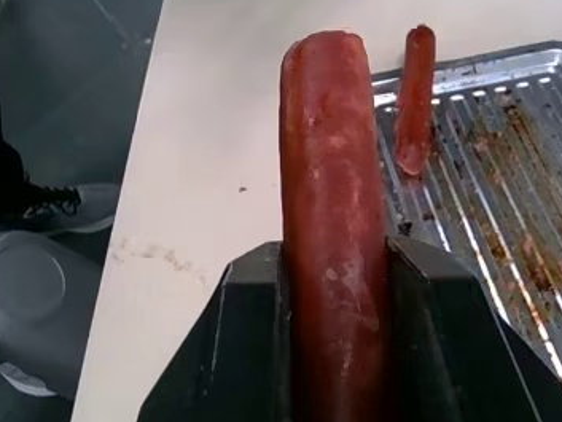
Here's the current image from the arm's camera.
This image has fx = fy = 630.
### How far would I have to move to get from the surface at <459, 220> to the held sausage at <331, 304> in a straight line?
21.5 centimetres

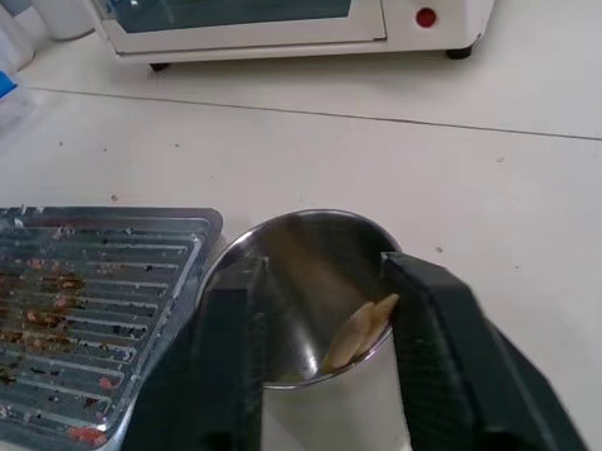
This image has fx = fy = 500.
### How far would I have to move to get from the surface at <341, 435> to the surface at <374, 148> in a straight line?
20.3 centimetres

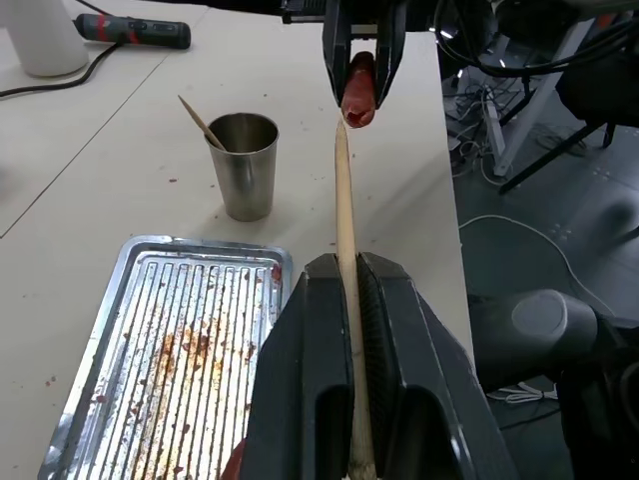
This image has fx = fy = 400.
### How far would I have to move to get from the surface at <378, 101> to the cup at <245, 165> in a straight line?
15.6 centimetres

